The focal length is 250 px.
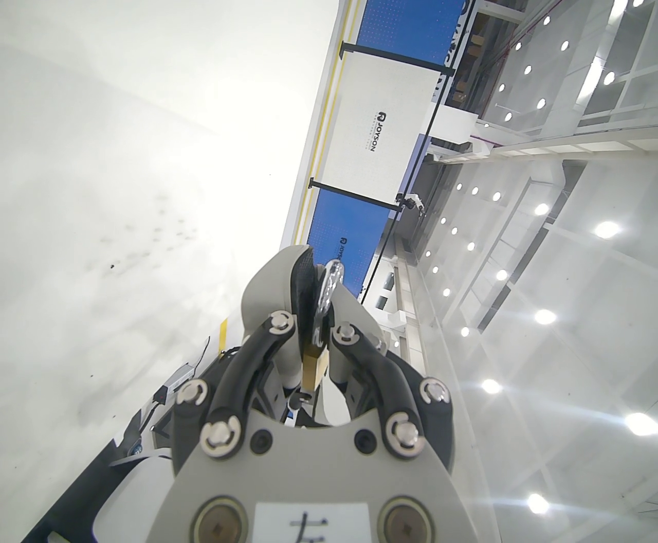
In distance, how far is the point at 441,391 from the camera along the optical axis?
0.248 feet

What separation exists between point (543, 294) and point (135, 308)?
5534 mm

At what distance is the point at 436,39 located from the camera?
2.09m

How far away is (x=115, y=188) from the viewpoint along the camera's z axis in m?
0.17

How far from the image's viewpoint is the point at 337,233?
313.7 cm

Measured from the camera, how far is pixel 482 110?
5.74 meters

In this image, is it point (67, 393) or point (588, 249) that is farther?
point (588, 249)

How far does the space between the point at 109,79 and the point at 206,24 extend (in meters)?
0.10

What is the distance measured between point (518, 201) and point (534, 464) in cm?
473.7

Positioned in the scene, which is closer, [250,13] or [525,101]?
[250,13]

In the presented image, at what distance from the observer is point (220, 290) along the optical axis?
0.41 metres

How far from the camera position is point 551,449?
10.869ft

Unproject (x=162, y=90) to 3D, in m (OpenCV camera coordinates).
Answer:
(-0.119, -0.136, 0.175)

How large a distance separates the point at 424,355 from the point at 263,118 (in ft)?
22.82

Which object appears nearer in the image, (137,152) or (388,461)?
(388,461)

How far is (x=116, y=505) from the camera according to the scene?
338mm

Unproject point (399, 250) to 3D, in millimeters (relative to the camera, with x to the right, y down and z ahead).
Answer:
(2517, -678, 7740)

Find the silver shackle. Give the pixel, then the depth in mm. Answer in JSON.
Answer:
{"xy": [329, 280], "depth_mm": 119}
